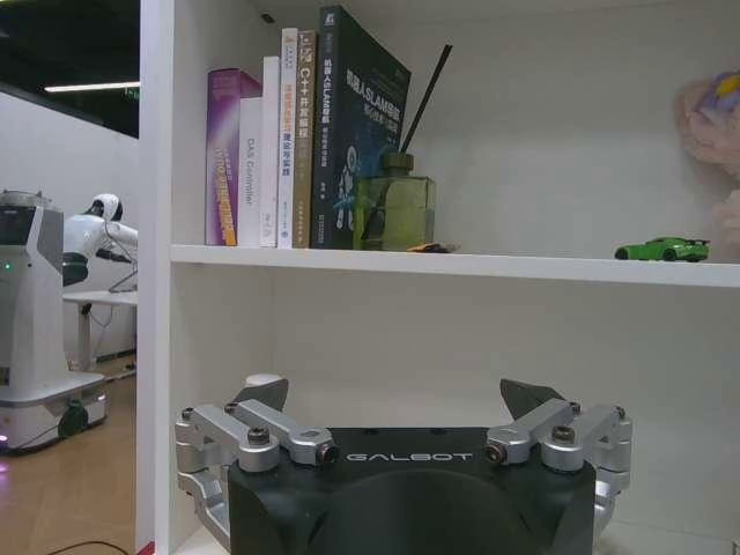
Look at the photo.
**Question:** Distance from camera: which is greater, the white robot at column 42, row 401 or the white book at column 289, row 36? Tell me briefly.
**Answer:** The white robot.

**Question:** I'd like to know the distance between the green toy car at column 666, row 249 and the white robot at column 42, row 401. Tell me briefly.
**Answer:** Straight line: 281.9 centimetres.

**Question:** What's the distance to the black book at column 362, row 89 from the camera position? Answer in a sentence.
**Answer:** It's roughly 53.5 centimetres from the lens.

